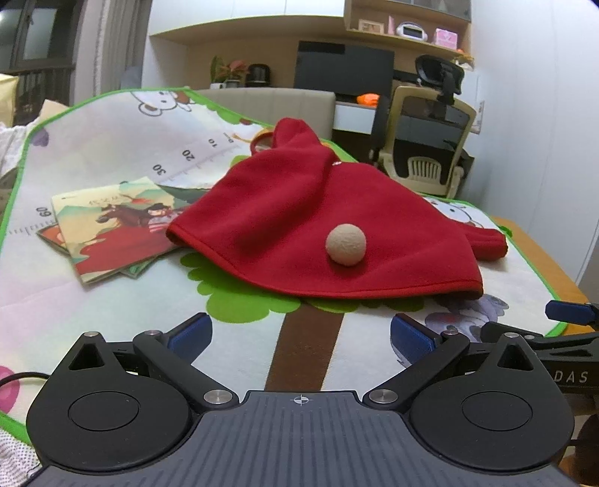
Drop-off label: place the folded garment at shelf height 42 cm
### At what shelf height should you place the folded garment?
42 cm

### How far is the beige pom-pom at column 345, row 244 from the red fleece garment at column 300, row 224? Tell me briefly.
Somewhere around 8.6cm.

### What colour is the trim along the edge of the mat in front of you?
The trim along the mat's edge is green.

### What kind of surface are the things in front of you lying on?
A cartoon-patterned mat

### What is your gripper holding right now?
Nothing

